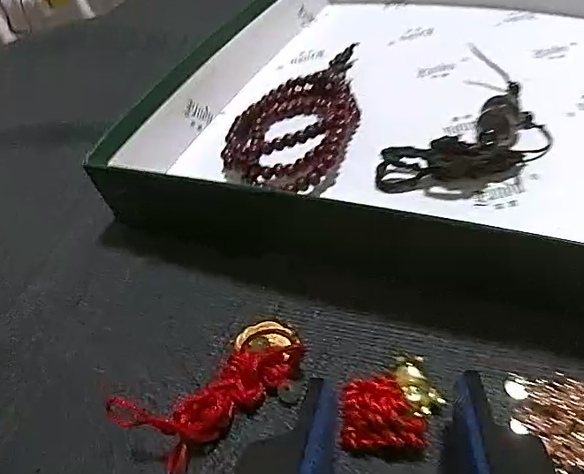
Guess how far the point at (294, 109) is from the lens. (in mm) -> ~240 mm.
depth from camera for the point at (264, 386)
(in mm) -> ~148 mm.
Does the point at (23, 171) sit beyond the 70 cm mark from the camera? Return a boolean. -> False
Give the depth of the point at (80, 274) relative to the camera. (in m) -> ~0.209 m.
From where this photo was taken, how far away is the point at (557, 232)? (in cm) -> ~15.9 cm.
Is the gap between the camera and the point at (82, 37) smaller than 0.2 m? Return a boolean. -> False
